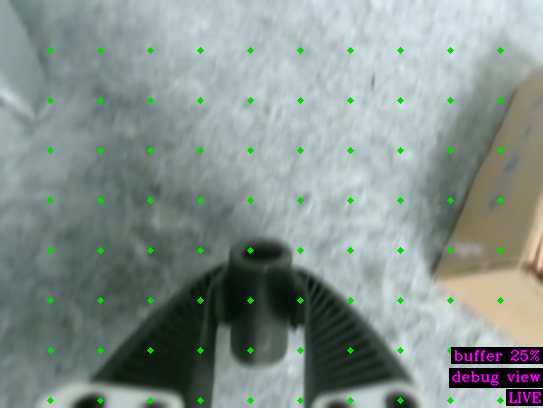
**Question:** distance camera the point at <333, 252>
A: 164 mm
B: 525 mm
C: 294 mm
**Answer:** A

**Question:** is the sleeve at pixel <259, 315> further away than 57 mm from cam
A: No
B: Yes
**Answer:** B

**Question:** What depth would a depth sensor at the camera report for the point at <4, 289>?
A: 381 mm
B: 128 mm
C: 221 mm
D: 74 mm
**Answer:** B

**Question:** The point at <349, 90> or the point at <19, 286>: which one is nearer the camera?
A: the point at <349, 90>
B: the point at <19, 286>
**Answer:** B

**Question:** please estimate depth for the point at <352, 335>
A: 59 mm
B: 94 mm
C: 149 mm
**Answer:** B

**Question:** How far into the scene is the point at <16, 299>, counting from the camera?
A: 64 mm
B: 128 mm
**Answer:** B

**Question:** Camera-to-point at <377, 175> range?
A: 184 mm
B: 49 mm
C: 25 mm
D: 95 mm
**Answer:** A

